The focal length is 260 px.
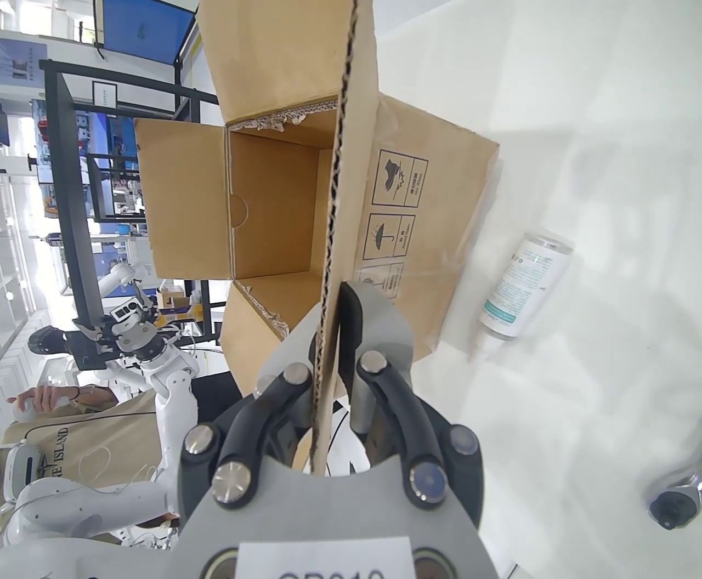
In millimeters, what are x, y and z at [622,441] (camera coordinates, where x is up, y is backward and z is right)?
(-131, -203, 233)

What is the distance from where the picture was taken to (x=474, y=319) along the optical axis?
0.297 m

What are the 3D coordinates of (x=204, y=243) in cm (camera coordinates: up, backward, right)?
(6.3, -39.7, -21.5)

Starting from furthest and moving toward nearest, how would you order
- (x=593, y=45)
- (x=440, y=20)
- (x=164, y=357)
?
1. (x=164, y=357)
2. (x=440, y=20)
3. (x=593, y=45)

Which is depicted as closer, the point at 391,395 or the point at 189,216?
the point at 391,395

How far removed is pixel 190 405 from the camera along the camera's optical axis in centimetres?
62.3

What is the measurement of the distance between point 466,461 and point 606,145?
0.262 metres

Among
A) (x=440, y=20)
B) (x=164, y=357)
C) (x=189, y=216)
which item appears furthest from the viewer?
(x=164, y=357)

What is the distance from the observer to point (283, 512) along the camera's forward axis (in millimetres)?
53

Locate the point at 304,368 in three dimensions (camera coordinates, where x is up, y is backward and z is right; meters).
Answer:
(-0.026, -0.083, -0.013)

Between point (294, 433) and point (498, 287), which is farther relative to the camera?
point (498, 287)

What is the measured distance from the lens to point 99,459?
2.046ft

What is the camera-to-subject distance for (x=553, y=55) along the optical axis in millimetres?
202

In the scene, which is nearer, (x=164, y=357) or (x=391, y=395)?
(x=391, y=395)

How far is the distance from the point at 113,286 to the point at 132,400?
85.6 cm

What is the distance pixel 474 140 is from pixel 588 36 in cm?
12.9

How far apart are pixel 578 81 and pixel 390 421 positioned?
0.968 feet

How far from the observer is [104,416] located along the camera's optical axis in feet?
2.365

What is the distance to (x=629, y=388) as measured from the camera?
0.197 meters

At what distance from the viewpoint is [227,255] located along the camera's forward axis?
41.3 cm

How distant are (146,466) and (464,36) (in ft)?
3.388

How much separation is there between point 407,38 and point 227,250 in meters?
0.379

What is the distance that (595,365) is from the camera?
0.704ft
